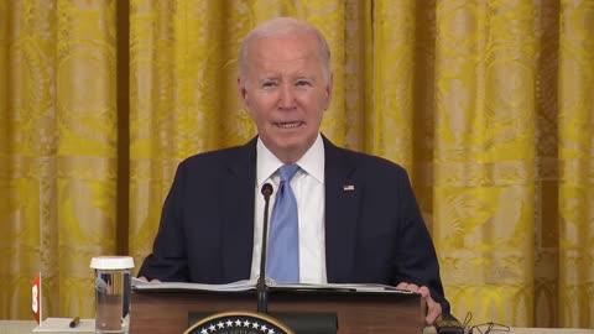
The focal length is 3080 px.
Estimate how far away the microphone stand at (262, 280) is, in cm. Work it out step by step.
Opposite edges: (267, 182), (261, 313)
True size ≈ 20.5 cm
Size in pixels = √((267 - 261)² + (313 - 182)²) = 131 px
Distance = focal length · true size / size in pixels = 3080 · 20.5 / 131 = 482.0 cm
